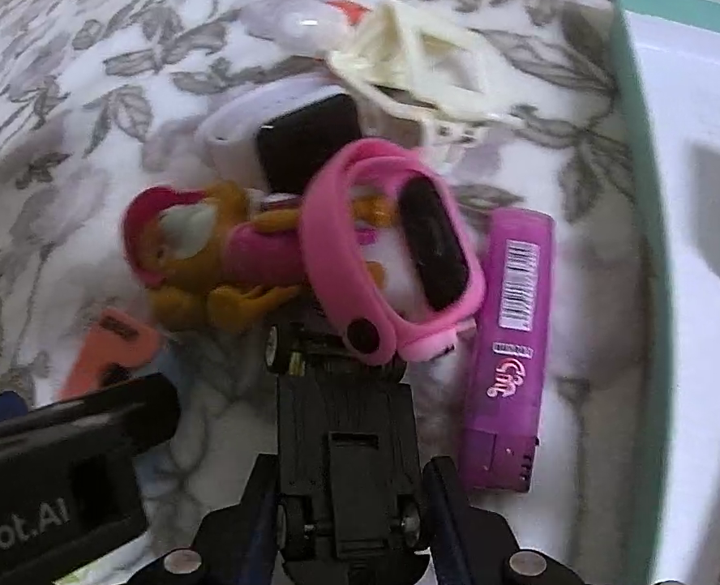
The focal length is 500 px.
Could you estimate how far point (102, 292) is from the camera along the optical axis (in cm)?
17.5

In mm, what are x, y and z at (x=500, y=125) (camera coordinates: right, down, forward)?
(50, -61, 168)

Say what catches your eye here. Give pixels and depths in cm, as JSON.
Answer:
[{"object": "pink wristband", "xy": [389, 245], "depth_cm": 13.4}, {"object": "black-faced white watch", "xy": [308, 140], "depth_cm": 15.3}, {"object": "upside-down black toy car", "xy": [349, 472], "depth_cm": 10.7}, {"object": "purple highlighter", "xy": [507, 335], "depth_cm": 12.6}, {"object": "teal-rimmed white tray", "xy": [708, 361], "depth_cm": 11.7}]

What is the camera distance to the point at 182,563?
0.238ft

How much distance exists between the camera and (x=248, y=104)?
0.17m

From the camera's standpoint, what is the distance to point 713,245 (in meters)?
0.13

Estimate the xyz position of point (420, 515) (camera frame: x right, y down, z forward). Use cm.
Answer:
(1.4, 4.9, 10.3)

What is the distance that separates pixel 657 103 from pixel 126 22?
307 mm

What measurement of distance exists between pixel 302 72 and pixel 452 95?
8.6cm

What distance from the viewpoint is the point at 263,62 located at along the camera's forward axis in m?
0.21

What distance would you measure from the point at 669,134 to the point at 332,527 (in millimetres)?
168

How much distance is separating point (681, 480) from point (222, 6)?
298 millimetres

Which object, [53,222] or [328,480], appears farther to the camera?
[53,222]

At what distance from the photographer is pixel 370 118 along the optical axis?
0.15m

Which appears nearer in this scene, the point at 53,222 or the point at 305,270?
the point at 305,270

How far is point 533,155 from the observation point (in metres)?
0.16

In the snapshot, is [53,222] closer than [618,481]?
No

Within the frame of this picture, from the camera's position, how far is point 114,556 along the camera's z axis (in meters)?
0.13
